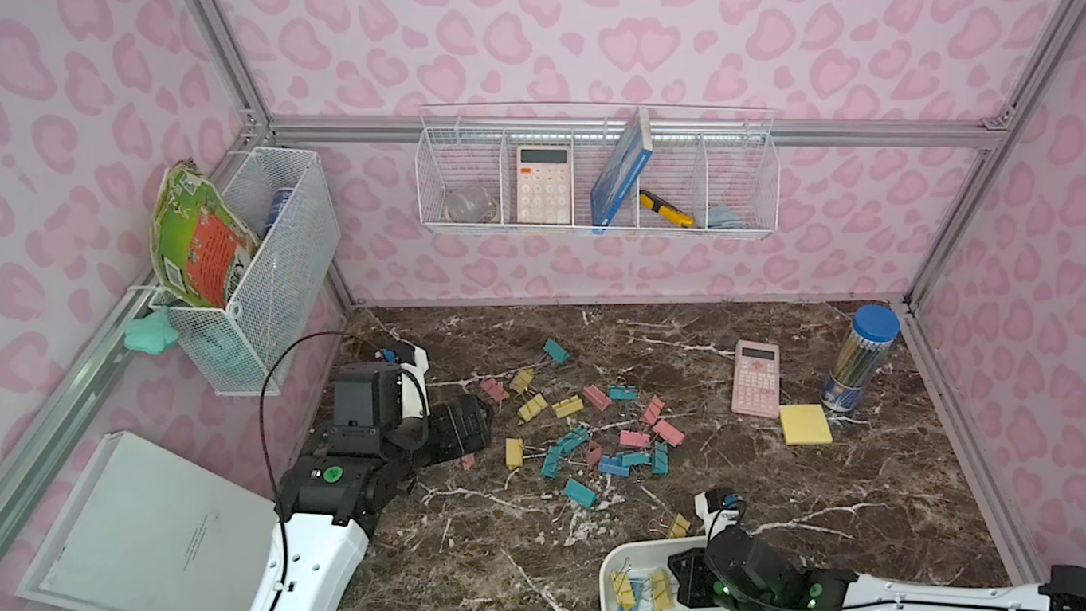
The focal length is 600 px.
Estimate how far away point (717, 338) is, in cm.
117.5
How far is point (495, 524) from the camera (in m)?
0.927
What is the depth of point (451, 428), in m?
0.670
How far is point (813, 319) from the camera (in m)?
1.200
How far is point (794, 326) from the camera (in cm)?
119.5
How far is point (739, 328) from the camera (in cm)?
118.8
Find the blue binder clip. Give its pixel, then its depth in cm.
(637, 587), 84.3 cm
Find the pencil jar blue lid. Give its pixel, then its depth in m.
(874, 329), 0.913 m
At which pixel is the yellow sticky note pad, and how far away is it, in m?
(801, 425), 1.035 m
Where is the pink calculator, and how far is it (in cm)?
(755, 380), 108.2 cm
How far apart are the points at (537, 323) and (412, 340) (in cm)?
24.8
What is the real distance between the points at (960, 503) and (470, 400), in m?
0.788
